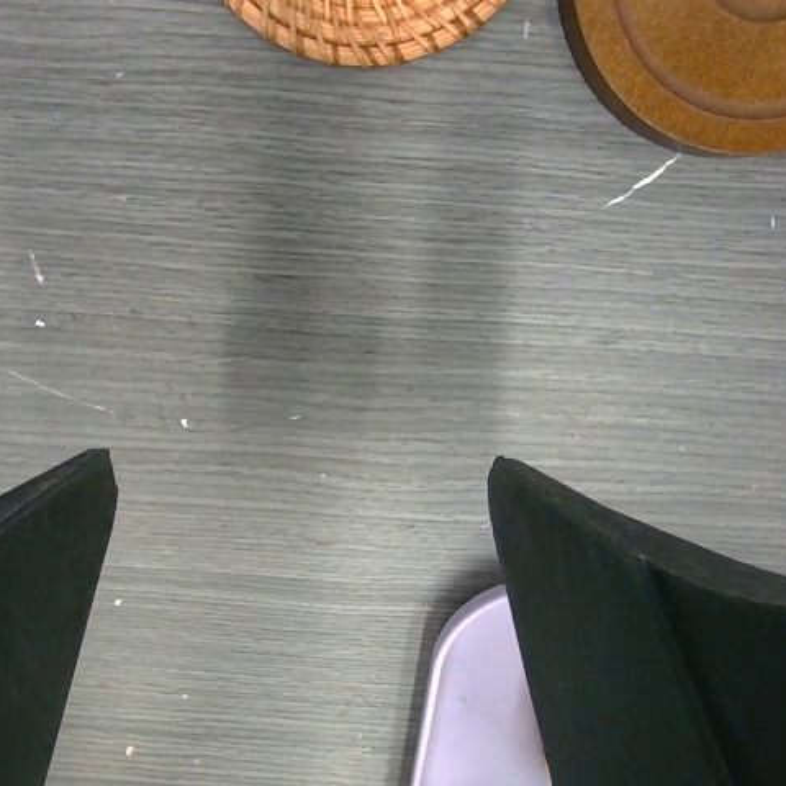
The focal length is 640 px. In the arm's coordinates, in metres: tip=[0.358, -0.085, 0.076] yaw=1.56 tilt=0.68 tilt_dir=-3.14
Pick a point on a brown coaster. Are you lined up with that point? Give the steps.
Brown coaster: pixel (704, 74)
Going straight down, the gripper lands at: (303, 409)
Gap right in the image ~ 0.109 m
Gap up in the image ~ 0.099 m
Image right, in the arm's axes = (cos(yaw), sin(yaw)) = (cos(1.56), sin(1.56)) = (0.011, 1.000)
Image up, in the arm's axes = (-sin(yaw), cos(yaw)) = (-1.000, 0.011)
Move = gap right * image right + gap up * image up = 0.109 * (0.011, 1.000) + 0.099 * (-1.000, 0.011) = (-0.098, 0.110) m
New position = tip + move = (0.358, -0.085) + (-0.098, 0.110) = (0.260, 0.025) m
Length of the move = sqrt((-0.098)**2 + 0.110**2) = 0.147 m
Lined up (within 0.02 m)? 0.147 >= 0.02, so no
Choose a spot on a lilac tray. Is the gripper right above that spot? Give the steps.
Lilac tray: pixel (478, 737)
Going straight down, the gripper lands at: (303, 409)
Gap right in the image ~ 0.067 m
Gap up in the image ~ -0.124 m
Image right, in the arm's axes = (cos(yaw), sin(yaw)) = (cos(1.56), sin(1.56)) = (0.011, 1.000)
Image up, in the arm's axes = (-sin(yaw), cos(yaw)) = (-1.000, 0.011)
Move = gap right * image right + gap up * image up = 0.067 * (0.011, 1.000) + (-0.124) * (-1.000, 0.011) = (0.125, 0.066) m
New position = tip + move = (0.358, -0.085) + (0.125, 0.066) = (0.483, -0.019) m
Length of the move = sqrt(0.125**2 + 0.066**2) = 0.141 m
Lined up (within 0.02 m)? 0.141 >= 0.02, so no
